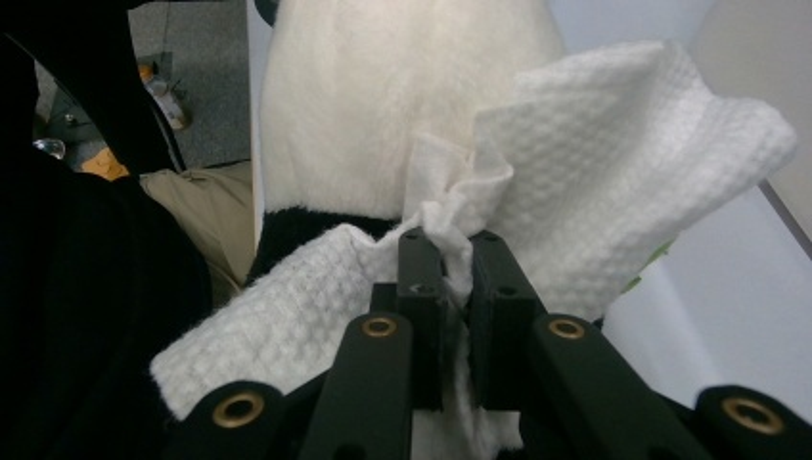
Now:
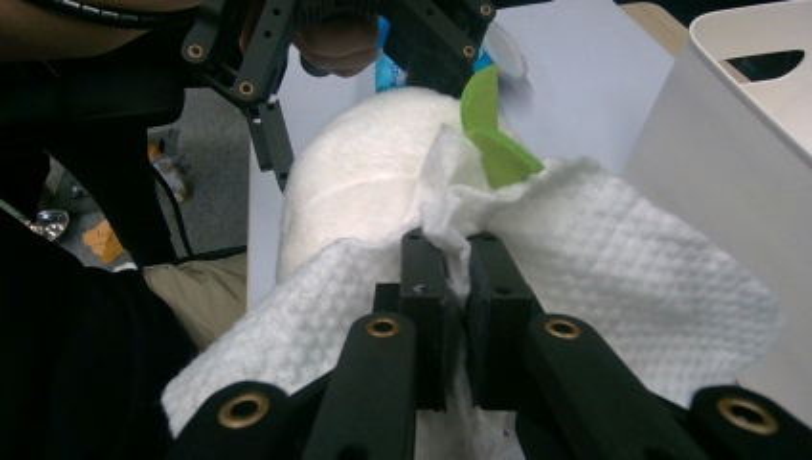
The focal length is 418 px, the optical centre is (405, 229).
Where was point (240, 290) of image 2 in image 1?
[246, 196]
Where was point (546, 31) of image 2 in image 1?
out of view
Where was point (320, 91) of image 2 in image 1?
out of view
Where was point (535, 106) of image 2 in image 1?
out of view
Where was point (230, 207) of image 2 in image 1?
[232, 134]
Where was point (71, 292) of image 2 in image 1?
[56, 189]
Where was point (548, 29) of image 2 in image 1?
out of view
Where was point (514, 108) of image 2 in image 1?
out of view
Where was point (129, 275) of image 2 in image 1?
[123, 180]
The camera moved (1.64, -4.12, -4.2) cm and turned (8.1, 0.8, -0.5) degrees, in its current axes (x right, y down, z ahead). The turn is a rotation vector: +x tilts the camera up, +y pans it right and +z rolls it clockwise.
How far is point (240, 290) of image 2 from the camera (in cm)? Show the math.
In image 1: (246, 196)
Lens distortion: small
With the camera's turn undone = (246, 196) rotated by (-8.1, -0.8, 0.5) degrees = (240, 254)
Disparity in y = 254 − 290 = -36 px
Pixels from centre = 254 − 229 = 25 px
Depth = (focal length × move down − pixels from centre × move ahead) ÷ disparity = (418 × (-4.12) − 25 × (-4.2)) ÷ (-36) = (-1722.16 − (-105)) ÷ (-36) = -1617.16 ÷ (-36) = 44.9 cm
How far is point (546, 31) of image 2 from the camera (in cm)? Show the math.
In image 1: out of view, so can't triangulate
Depth ≈ 54.2 cm
